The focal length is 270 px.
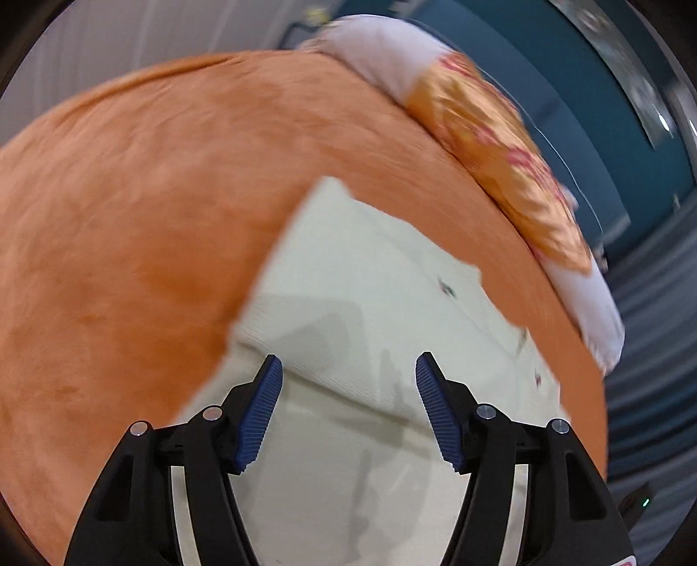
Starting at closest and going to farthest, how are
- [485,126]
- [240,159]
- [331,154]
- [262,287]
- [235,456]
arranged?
1. [235,456]
2. [262,287]
3. [240,159]
4. [331,154]
5. [485,126]

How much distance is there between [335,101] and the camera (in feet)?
1.30

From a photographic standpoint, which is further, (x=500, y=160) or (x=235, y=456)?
(x=500, y=160)

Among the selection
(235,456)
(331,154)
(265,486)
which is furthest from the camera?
(331,154)

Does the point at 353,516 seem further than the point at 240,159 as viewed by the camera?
No

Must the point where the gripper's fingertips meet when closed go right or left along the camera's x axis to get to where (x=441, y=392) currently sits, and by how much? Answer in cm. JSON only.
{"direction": "right", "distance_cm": 3.4}

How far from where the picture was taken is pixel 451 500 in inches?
6.32

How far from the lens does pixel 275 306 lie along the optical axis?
0.16m

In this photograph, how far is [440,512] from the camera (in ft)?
0.49

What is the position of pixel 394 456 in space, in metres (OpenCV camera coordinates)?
(0.031, 0.113, 0.160)

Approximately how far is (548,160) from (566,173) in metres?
0.14

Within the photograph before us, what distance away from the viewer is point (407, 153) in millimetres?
440

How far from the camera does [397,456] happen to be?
0.528 ft

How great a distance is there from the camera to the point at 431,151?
0.53 m

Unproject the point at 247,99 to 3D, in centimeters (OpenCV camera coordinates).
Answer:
(-13.5, -25.4, 26.9)

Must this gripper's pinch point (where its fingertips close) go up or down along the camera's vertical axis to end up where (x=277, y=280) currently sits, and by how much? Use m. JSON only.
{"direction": "up", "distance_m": 0.042}

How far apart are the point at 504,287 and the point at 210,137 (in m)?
0.47

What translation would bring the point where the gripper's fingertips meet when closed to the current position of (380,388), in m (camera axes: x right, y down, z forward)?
(0.021, 0.029, 0.040)

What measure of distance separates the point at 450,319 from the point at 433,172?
0.35 metres

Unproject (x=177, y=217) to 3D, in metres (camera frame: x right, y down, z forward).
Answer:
(-0.127, -0.055, 0.163)

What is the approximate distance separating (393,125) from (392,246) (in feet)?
1.31

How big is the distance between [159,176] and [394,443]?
0.897 feet

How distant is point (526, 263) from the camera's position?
556 millimetres

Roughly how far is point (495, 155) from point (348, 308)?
0.66m

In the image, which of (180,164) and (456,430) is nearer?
(456,430)

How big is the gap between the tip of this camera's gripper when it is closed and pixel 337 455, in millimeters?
65

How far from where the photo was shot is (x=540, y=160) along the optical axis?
1.812 feet
